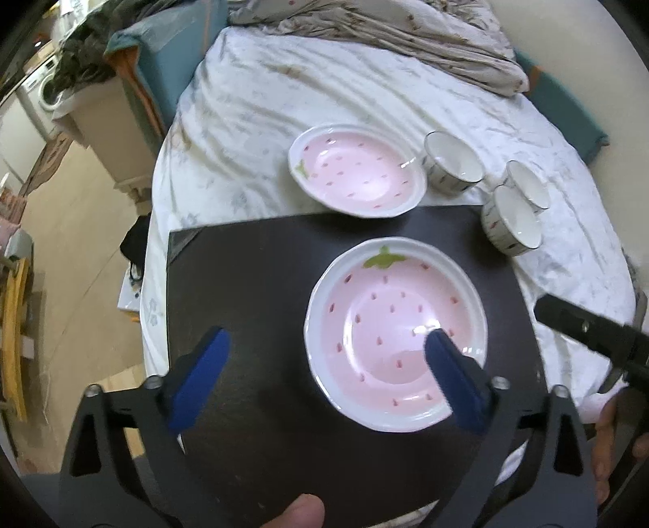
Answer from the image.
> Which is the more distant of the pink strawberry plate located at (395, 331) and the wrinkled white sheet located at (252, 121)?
wrinkled white sheet
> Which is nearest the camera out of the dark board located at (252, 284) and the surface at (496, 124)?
dark board located at (252, 284)
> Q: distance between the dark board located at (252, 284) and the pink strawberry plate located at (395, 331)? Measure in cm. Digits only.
16.1
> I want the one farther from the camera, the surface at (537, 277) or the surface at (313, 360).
surface at (537, 277)
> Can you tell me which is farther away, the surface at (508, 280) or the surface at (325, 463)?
surface at (508, 280)
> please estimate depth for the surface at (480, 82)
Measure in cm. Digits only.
61.9
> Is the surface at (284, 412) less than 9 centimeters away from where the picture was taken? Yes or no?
No.
